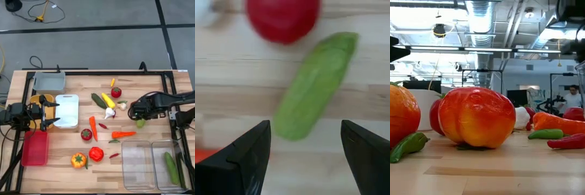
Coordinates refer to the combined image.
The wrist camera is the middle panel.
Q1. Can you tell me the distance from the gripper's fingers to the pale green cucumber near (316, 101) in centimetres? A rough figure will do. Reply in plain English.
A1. Straight-line range from the fingertips to the pale green cucumber near (316, 101): 6 cm.

